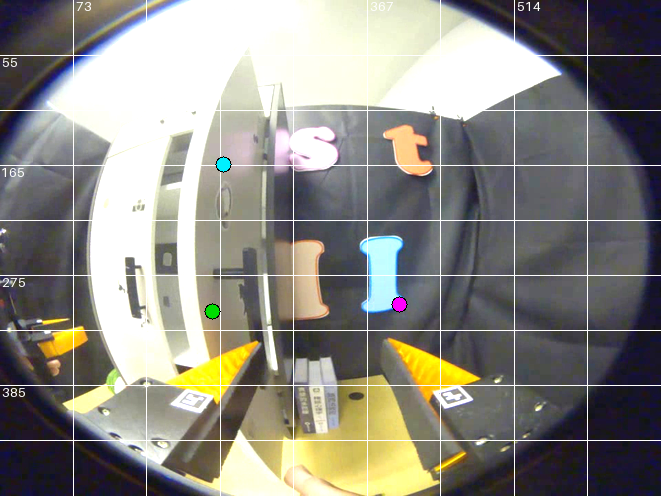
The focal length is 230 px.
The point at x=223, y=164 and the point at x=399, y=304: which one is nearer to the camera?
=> point at x=223, y=164
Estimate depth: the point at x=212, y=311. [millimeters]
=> 147
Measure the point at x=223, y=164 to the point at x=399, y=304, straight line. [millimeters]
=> 752
